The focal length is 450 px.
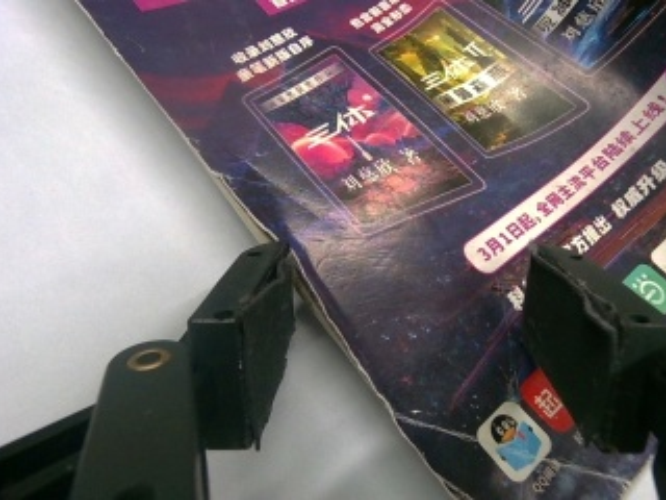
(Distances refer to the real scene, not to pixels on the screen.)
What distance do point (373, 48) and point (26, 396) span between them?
136mm

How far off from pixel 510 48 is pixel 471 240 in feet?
0.29

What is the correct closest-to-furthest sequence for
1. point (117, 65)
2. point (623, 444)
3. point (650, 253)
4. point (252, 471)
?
point (623, 444) → point (252, 471) → point (650, 253) → point (117, 65)

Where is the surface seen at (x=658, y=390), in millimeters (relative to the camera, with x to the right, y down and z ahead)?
(47, 20, 62)

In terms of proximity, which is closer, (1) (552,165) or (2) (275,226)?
(2) (275,226)

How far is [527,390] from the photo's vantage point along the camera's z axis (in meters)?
0.10

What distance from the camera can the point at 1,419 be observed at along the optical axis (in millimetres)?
95

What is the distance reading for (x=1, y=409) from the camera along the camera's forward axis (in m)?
0.10

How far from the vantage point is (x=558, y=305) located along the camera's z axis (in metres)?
0.08

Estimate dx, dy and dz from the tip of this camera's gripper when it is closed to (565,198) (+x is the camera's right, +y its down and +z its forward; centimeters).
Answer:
(4.9, -2.2, 1.4)

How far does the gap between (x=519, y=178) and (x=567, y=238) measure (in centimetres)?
2.2

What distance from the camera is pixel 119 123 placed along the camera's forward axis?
0.14 m

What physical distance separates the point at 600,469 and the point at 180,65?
14.5 cm

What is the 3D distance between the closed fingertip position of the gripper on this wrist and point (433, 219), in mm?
19

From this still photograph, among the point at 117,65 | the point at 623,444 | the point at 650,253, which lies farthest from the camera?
the point at 117,65

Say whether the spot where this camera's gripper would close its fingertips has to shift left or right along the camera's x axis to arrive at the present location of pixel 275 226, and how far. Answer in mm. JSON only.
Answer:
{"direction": "left", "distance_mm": 32}

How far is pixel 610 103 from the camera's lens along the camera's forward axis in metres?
0.15

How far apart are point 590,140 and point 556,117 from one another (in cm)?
1.3

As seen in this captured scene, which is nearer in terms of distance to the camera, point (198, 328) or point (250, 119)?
point (198, 328)

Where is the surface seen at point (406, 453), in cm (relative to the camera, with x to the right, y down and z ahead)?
(1.6, 4.4, 9.7)

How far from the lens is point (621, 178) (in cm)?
13.2

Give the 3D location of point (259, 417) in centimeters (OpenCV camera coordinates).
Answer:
(-1.2, 2.7, 7.3)

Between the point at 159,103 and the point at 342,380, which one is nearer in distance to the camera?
the point at 342,380

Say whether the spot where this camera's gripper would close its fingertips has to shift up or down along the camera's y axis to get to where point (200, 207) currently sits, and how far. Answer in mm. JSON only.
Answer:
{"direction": "up", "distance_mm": 19}

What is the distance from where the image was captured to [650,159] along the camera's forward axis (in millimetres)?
137

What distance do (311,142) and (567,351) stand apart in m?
0.09

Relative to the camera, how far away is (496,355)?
100 millimetres
